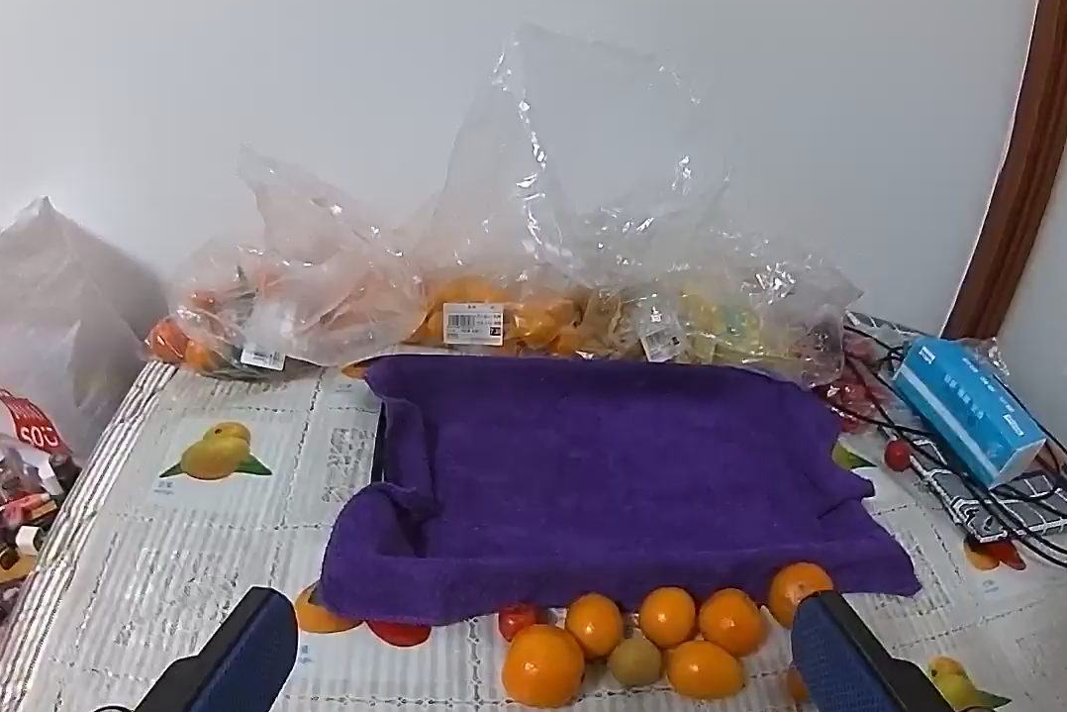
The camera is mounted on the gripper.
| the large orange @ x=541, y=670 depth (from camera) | 0.275 m. |
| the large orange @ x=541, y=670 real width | 0.038 m. |
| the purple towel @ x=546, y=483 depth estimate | 0.416 m. |
